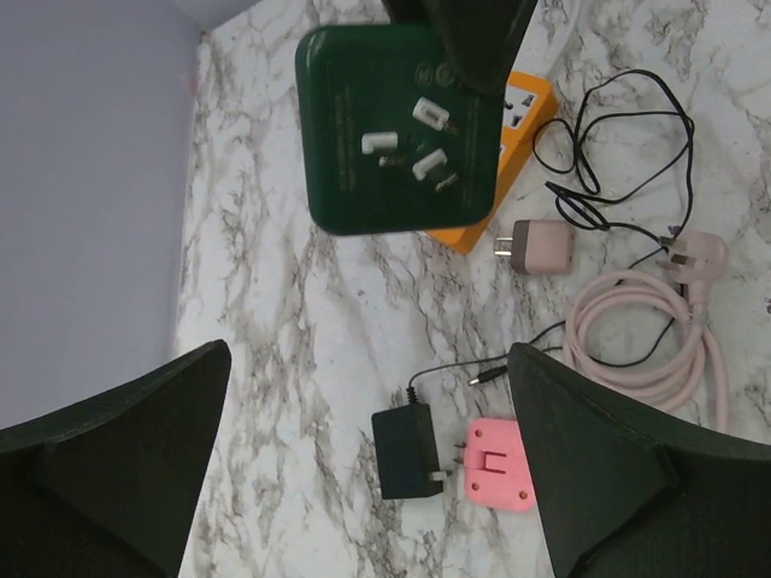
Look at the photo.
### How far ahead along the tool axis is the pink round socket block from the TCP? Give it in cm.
3.8 cm from the fingertips.

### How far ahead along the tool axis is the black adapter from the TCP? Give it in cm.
8.3 cm from the fingertips.

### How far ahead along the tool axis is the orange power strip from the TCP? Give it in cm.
29.5 cm from the fingertips.

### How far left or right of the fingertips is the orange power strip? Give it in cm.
Maybe 12.6 cm to the right.

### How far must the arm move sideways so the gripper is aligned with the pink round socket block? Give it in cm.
Looks like 9.0 cm to the right.

